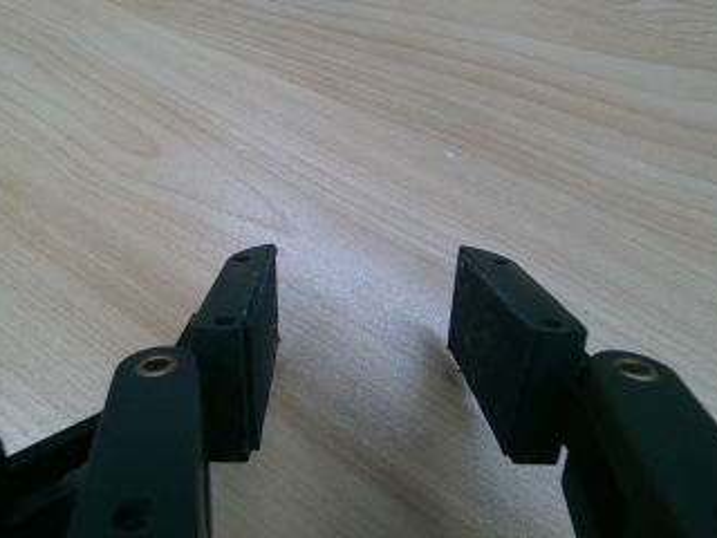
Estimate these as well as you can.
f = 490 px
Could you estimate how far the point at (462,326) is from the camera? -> 100mm
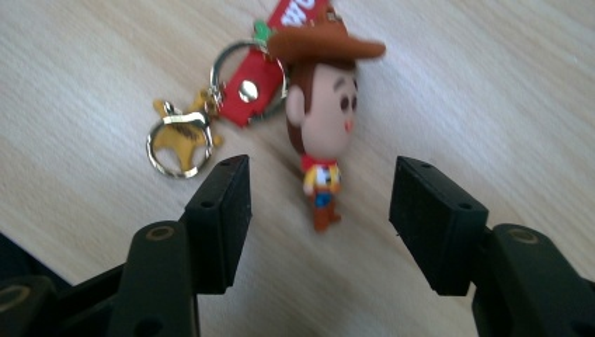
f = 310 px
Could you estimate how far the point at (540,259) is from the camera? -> 60mm
